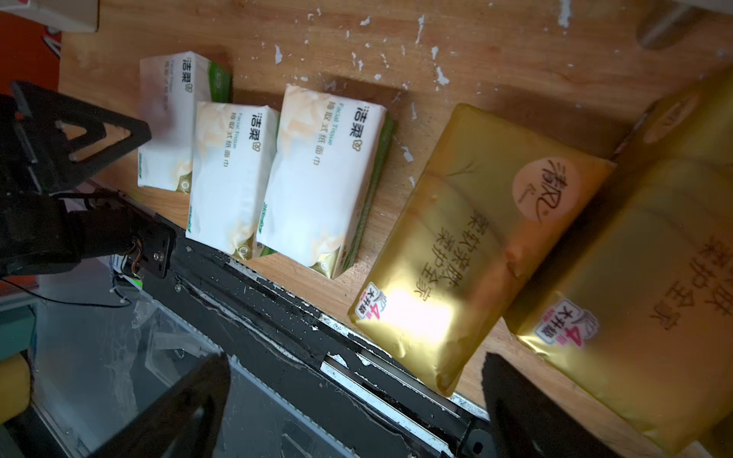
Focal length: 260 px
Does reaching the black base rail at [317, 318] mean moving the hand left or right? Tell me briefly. Left, I think.
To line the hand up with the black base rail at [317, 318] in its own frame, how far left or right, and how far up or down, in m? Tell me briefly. Move the gripper 0.047 m left and 0.126 m down.
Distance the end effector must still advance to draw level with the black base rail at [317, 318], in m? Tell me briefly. 0.148 m.
